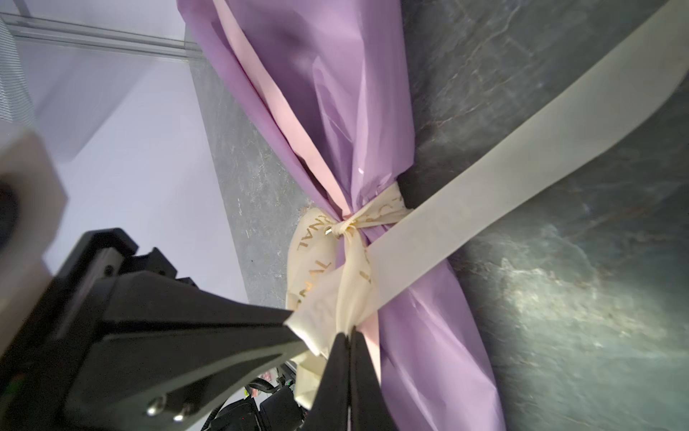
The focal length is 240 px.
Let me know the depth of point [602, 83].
84 mm.
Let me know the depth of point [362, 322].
104 mm.
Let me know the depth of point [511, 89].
105 mm.
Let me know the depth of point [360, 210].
127 mm.
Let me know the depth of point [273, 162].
323 mm.
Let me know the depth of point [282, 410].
370 mm.
